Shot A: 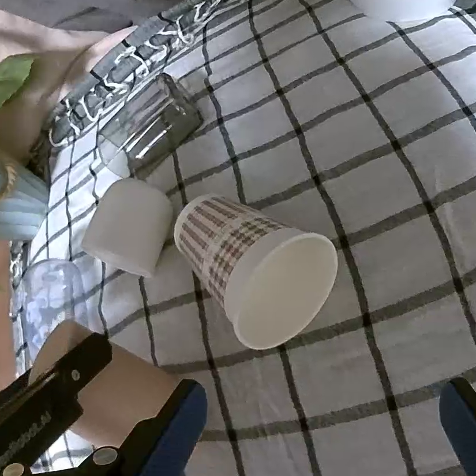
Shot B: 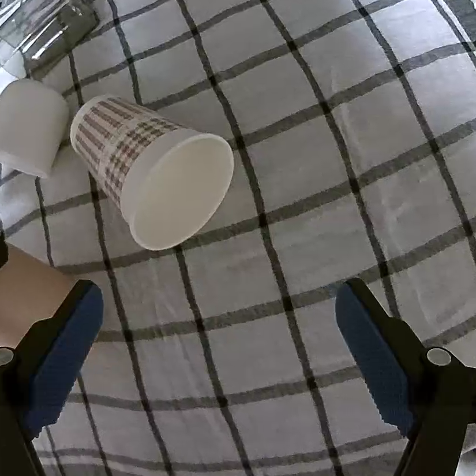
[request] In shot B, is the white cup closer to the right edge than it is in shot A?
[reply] no
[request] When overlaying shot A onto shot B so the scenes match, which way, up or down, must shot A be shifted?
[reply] up
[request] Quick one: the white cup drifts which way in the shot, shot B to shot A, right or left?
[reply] right
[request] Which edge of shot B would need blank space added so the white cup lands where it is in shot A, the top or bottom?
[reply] top
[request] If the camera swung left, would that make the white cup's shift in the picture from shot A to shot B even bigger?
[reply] no
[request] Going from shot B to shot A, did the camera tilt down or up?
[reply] up
